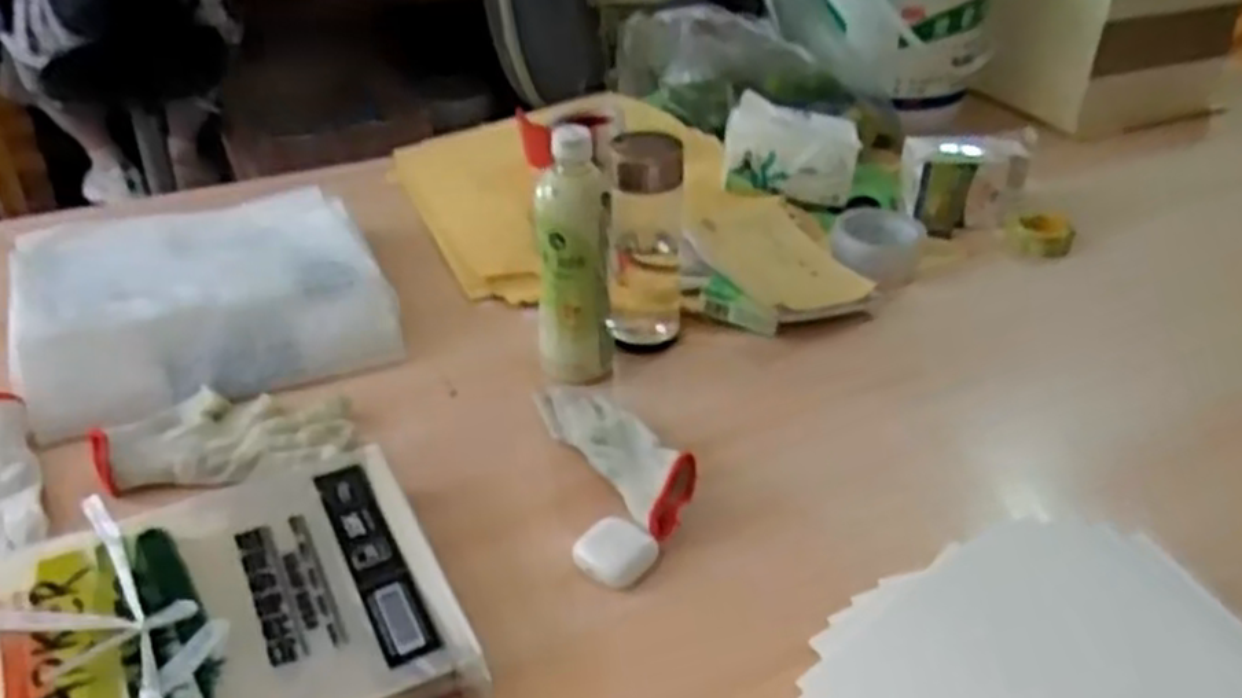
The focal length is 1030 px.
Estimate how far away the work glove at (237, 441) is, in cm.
79.5
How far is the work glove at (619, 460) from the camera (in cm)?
77.4
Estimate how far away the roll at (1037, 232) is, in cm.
109.0
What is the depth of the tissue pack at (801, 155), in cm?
114.1
